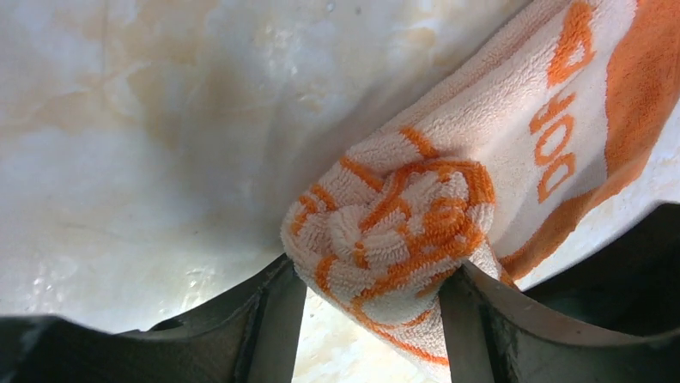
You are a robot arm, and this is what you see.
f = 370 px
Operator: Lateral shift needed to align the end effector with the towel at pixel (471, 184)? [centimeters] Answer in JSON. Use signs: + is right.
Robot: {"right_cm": 3.4}
